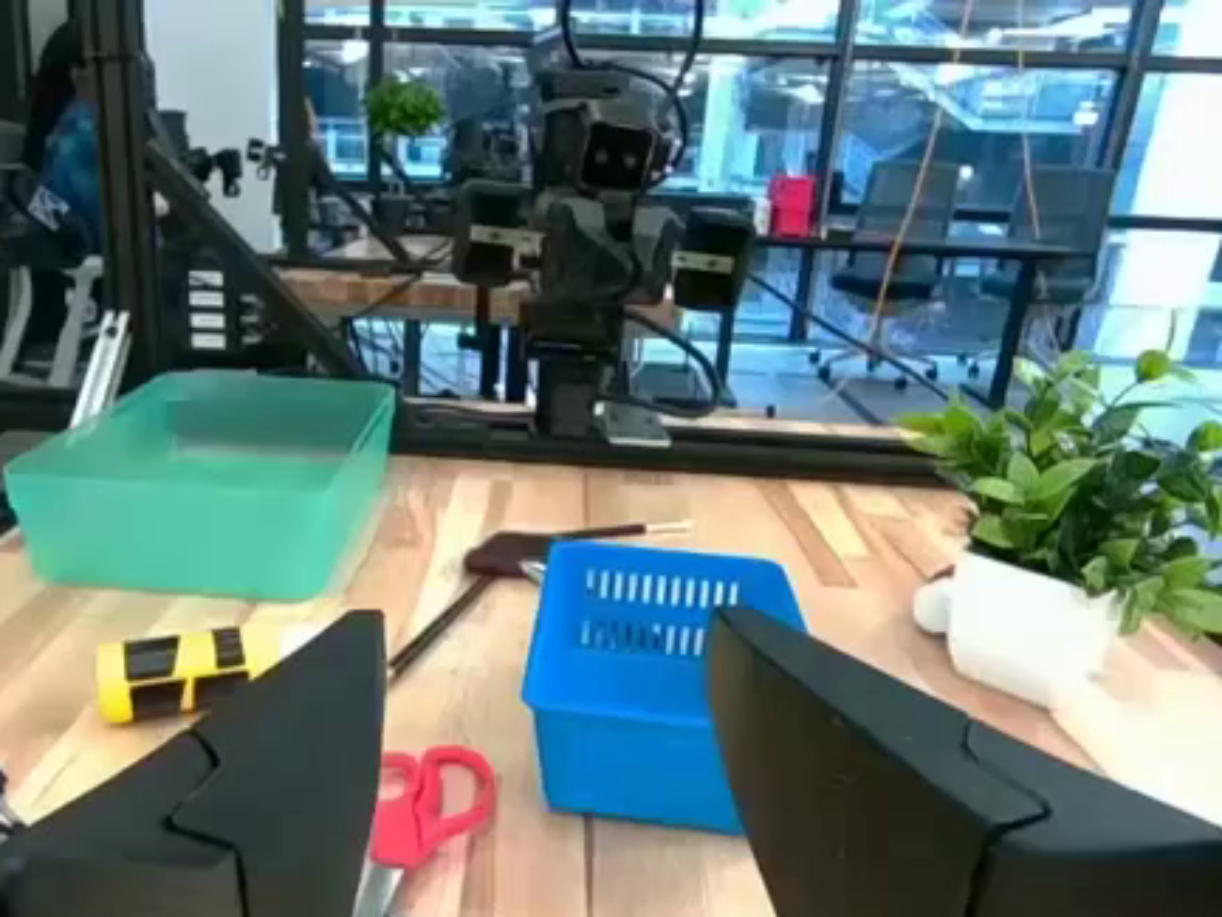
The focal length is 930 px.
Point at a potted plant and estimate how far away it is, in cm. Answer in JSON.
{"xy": [1107, 503], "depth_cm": 41.3}
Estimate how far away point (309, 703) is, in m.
0.08
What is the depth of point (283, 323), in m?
0.76
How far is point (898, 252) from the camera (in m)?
3.92
